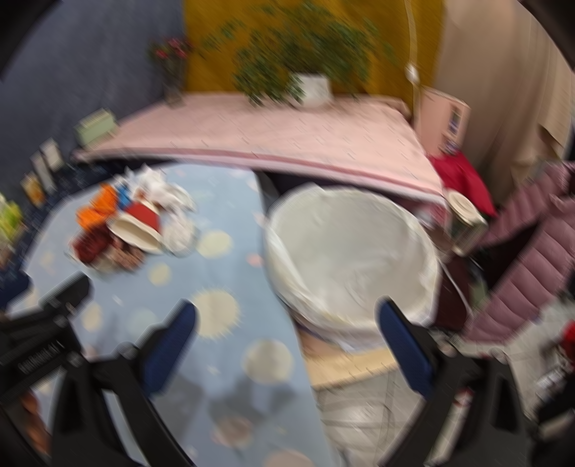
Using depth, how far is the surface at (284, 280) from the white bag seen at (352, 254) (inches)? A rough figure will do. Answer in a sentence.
The Euclidean distance from the surface at (284, 280) to the white bag seen at (352, 254) measures 10 inches.
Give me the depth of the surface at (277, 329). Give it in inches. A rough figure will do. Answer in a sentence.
The surface at (277, 329) sits 9 inches from the camera.
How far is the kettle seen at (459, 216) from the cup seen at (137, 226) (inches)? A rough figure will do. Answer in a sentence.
The distance of the kettle seen at (459, 216) from the cup seen at (137, 226) is about 29 inches.
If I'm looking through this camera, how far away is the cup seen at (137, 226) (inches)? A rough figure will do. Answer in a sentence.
Seen from the camera, the cup seen at (137, 226) lies at a depth of 10 inches.
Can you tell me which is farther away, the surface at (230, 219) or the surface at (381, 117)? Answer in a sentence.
Comparing the surface at (381, 117) and the surface at (230, 219), the more distant object is the surface at (381, 117).
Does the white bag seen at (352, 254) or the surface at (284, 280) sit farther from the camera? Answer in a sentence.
Of the two, the white bag seen at (352, 254) and the surface at (284, 280), the farther is the white bag seen at (352, 254).
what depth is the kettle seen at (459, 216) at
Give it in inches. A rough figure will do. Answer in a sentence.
The z-distance from the camera to the kettle seen at (459, 216) is 19 inches.
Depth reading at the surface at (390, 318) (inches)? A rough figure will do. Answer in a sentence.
The surface at (390, 318) sits 4 inches from the camera.
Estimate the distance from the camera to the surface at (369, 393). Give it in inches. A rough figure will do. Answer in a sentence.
Relative to the camera, the surface at (369, 393) sits at a depth of 29 inches.
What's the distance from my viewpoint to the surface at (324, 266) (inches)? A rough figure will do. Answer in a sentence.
The distance between the lens and the surface at (324, 266) is 19 inches.
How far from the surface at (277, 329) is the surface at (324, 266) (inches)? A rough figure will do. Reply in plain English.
Straight-line distance, the surface at (324, 266) to the surface at (277, 329): 11 inches.
